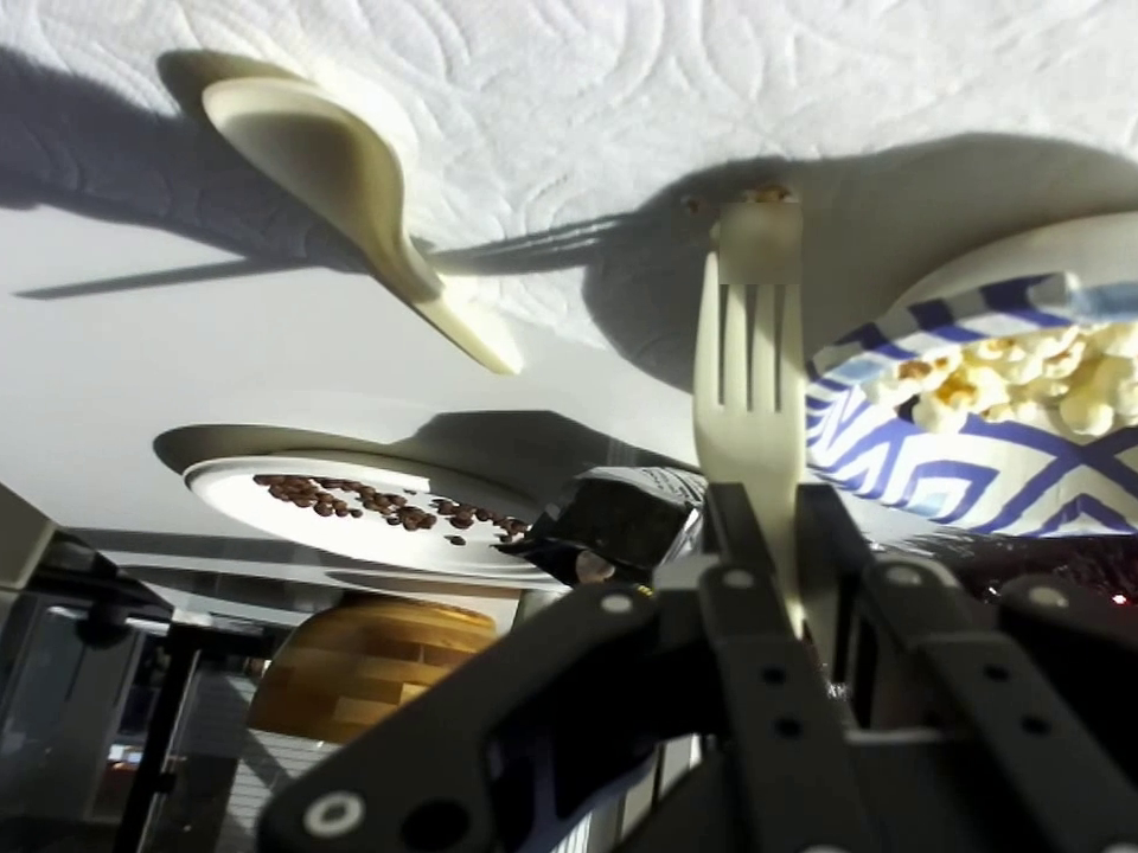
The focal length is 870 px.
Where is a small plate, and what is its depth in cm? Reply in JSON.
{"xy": [358, 537], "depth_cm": 55.6}
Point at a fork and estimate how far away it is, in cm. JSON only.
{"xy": [748, 357], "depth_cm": 17.9}
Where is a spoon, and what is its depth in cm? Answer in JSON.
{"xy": [306, 140], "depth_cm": 18.4}
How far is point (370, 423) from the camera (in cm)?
37.4
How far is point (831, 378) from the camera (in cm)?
20.0
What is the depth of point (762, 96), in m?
0.160
